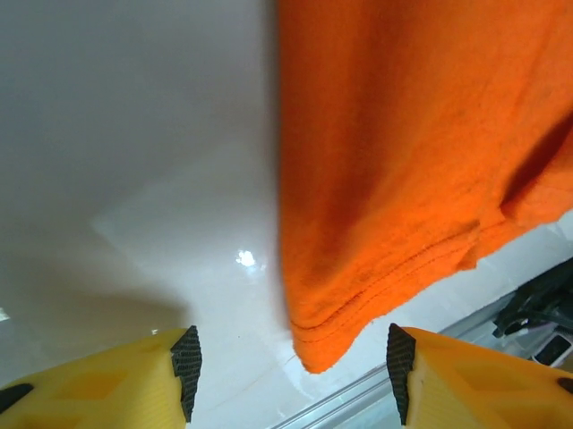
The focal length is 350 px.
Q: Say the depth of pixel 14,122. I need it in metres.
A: 0.052 metres.
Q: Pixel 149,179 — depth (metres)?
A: 0.068 metres.
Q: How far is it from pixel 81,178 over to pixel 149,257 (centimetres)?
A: 2.4 centimetres.
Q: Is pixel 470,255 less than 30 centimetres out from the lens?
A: Yes.
